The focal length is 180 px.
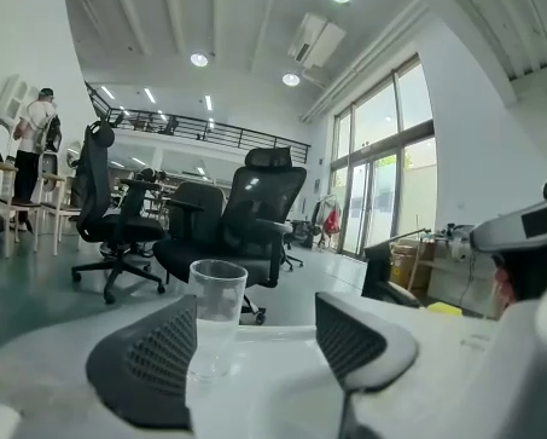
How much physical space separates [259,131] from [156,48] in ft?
15.479

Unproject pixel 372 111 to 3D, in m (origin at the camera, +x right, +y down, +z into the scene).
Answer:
(2.516, -2.615, 3.843)

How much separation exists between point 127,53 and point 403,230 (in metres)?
9.421

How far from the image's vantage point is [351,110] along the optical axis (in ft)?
14.818

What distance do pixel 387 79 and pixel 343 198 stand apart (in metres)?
3.159

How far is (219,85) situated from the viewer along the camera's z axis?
5041 mm

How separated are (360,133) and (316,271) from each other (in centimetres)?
378.6

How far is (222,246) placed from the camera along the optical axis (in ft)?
3.486

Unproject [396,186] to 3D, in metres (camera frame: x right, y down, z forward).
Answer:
(2.348, -0.584, 3.120)

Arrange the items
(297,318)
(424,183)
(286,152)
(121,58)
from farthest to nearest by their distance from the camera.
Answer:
(121,58), (424,183), (297,318), (286,152)

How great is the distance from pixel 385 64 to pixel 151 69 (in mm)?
6955

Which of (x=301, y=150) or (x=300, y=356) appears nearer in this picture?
(x=300, y=356)

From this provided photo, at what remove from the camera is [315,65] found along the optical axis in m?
4.264

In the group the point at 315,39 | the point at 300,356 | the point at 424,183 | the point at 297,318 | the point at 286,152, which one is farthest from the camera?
the point at 315,39

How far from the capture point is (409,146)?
2.872 meters

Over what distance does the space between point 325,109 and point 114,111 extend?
740.2 centimetres

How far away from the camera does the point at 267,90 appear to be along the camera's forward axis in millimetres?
5501

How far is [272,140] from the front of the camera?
5885 mm

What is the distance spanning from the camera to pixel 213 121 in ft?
17.716

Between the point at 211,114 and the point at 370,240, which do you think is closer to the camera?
the point at 370,240

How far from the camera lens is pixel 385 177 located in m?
3.454

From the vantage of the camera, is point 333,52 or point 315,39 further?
point 333,52

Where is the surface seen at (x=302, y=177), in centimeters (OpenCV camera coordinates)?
(17.0, -24.3, 103.4)
